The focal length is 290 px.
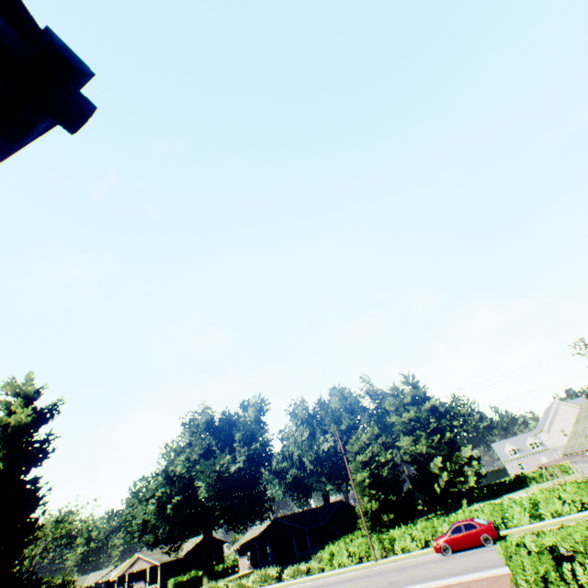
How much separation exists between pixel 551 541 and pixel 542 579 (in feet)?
4.57

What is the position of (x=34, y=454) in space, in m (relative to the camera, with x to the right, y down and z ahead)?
(-15.61, 9.65, 17.69)

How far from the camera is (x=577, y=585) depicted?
38.1 feet

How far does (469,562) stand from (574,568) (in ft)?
31.0

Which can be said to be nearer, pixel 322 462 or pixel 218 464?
pixel 218 464

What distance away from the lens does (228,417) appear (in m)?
47.4

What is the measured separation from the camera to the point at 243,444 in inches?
1736

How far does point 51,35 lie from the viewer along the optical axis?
1.63 meters

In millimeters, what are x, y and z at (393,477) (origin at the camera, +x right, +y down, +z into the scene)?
(17388, 31971, 51281)

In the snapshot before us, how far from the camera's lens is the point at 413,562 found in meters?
22.8

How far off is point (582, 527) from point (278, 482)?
5850 cm

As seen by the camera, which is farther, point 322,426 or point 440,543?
point 322,426

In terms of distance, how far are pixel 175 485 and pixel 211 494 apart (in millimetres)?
5240

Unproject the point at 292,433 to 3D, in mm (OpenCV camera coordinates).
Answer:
(-327, 33022, 69750)

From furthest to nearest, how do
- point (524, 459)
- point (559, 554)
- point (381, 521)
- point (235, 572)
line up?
point (524, 459) > point (235, 572) > point (381, 521) > point (559, 554)

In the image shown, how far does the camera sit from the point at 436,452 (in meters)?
54.7

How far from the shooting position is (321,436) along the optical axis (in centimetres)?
5966

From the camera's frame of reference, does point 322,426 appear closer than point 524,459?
Yes

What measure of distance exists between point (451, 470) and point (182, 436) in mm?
48107

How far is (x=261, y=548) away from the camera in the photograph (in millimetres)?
50250

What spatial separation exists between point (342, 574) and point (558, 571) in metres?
20.5

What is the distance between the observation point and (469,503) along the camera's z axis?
5444 cm

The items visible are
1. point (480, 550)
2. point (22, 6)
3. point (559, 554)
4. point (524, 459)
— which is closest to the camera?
point (22, 6)
